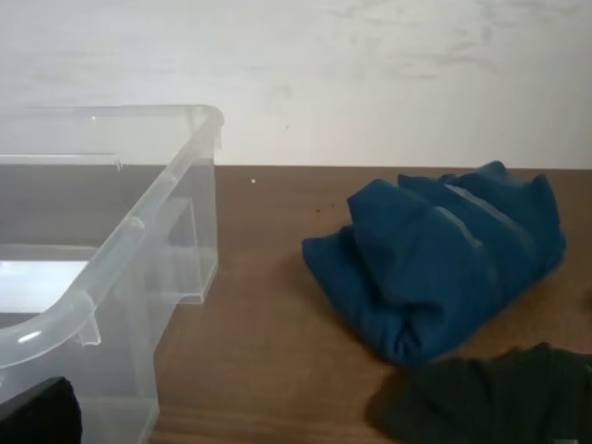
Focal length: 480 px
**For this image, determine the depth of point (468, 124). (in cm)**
I'd say 57.6 centimeters.

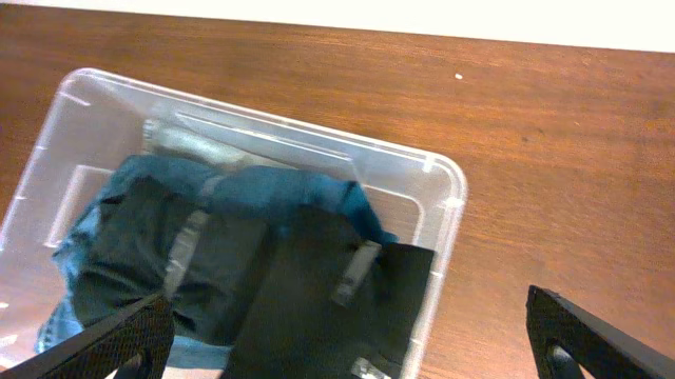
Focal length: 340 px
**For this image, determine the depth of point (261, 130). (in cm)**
I'd say 31.9 centimeters.

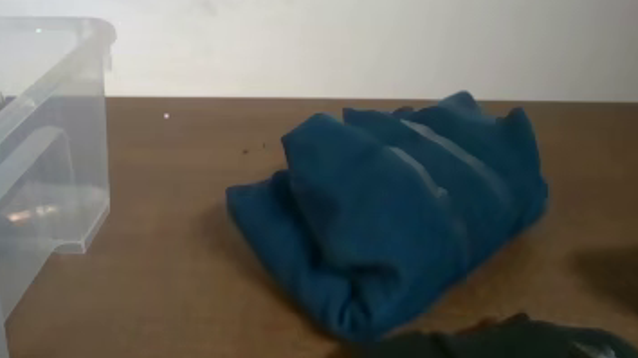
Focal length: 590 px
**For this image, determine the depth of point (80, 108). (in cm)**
I'd say 34.1 centimeters.

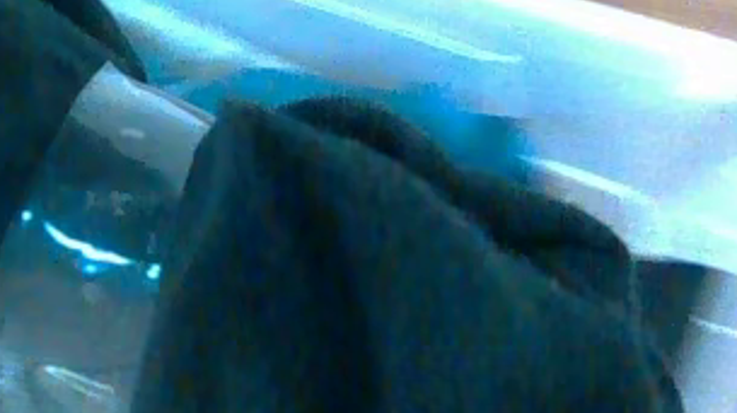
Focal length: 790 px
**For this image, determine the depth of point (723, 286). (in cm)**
I'd say 25.6 centimeters.

